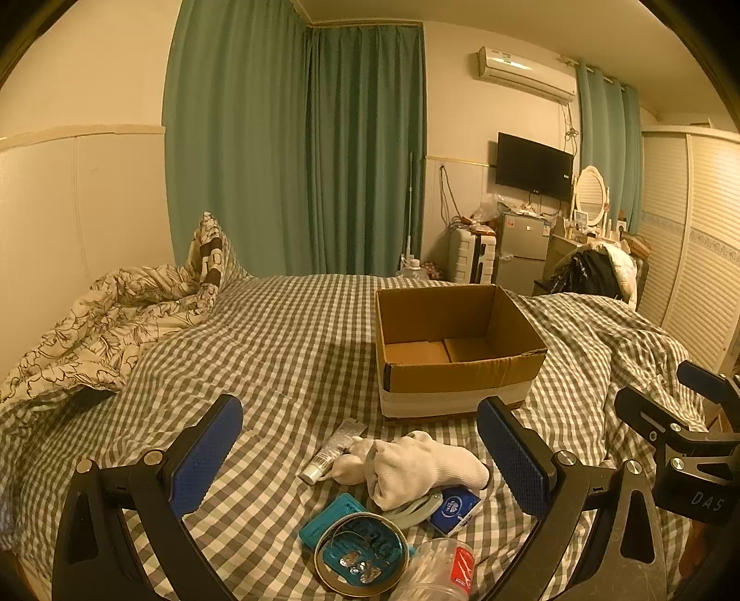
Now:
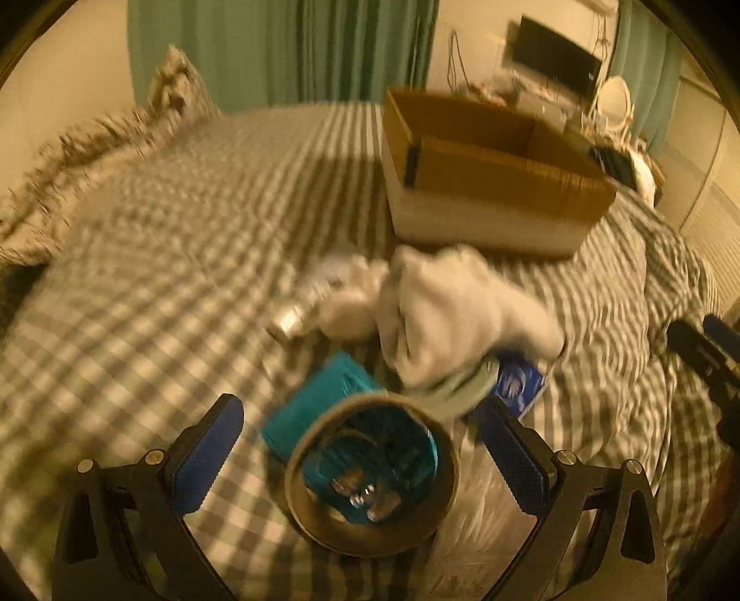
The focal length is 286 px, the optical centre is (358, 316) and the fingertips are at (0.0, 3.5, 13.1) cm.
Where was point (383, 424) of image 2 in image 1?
[368, 529]
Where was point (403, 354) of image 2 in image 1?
[377, 494]
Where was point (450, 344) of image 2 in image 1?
[404, 489]
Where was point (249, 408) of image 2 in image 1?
[291, 520]
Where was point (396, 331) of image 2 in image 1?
[374, 482]
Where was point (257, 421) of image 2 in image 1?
[296, 527]
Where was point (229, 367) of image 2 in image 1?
[279, 497]
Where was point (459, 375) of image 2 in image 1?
[418, 502]
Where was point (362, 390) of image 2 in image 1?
[356, 511]
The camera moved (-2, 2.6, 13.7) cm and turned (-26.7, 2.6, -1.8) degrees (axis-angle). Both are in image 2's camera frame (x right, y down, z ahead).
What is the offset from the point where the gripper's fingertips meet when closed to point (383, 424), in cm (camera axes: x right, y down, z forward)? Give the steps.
Same point in image 1: (368, 529)
Lens distortion: too large to triangulate
Depth: about 14.4 cm
Right of the camera: about 1.3 cm
Down from the camera: about 5.7 cm
Offset = (right, down, depth) - fingertips = (1.3, 5.7, 14.4) - (0.0, 3.5, 13.1) = (1.3, 2.2, 1.3) cm
Would closing now pinch that exact spot? no
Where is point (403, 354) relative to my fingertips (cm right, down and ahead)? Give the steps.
Same point in image 1: (377, 494)
Lens distortion: large, but it mostly cancels out here
Without the rotation = (377, 494) rotated by (26.7, -2.6, 1.8) degrees = (359, 342)
Shift in x = 359 - 403 = -44 px
Pixels from centre = 359 - 358 = 1 px
Depth = (focal length * move right - pixels from centre * move ahead) / shift = (286 * (-2) - 1 * 13.7) / (-44) = (-572 - 13.7) / (-44) = -585.7 / (-44) = 13.3 cm
Right of the camera = (x - centre x) * depth / focal length = (403 - 358) * 13.3 / 286 = 2.1 cm
Down from the camera = (y - centre y) * depth / focal length = (354 - 316) * 13.3 / 286 = 1.8 cm
Offset = (right, down, depth) - fingertips = (2.1, 1.8, 13.3) - (0.0, 3.5, 13.1) = (2.1, -1.7, 0.2) cm
Would closing now pinch that exact spot? maybe
